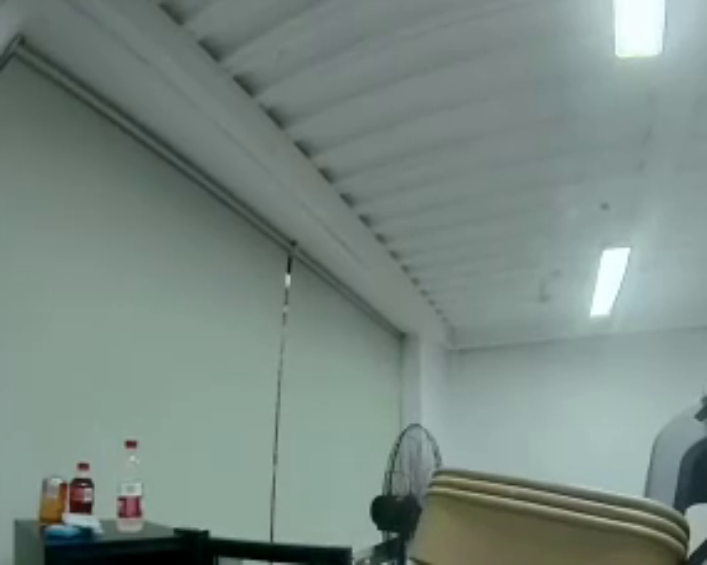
The z-distance from the camera to the surface at (177, 390) is 1.50 meters.
The z-distance from the camera to the surface at (522, 95) is 1.78 meters.
The z-distance from the camera to the surface at (115, 303) is 1.38 meters.
